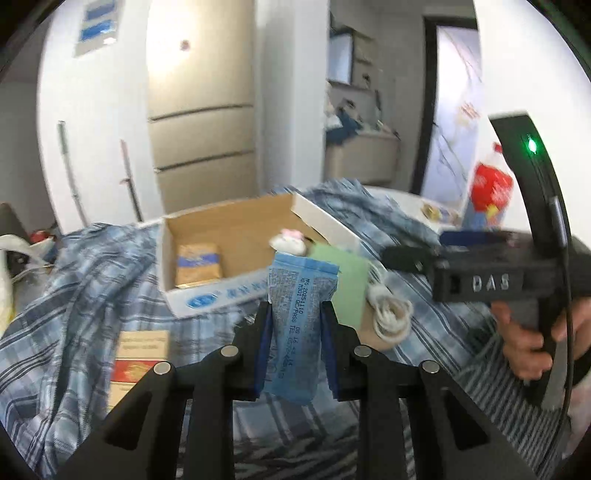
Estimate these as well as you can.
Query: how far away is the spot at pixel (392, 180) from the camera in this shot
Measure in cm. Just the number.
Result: 201.4
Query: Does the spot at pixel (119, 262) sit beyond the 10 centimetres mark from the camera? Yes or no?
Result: Yes.
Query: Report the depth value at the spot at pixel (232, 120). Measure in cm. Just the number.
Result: 93.8
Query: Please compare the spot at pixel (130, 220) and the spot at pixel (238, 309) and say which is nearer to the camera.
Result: spot at pixel (238, 309)
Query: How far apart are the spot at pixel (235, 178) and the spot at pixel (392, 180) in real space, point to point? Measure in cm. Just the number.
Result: 157.7
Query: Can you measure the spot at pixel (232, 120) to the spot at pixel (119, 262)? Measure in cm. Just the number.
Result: 92.9
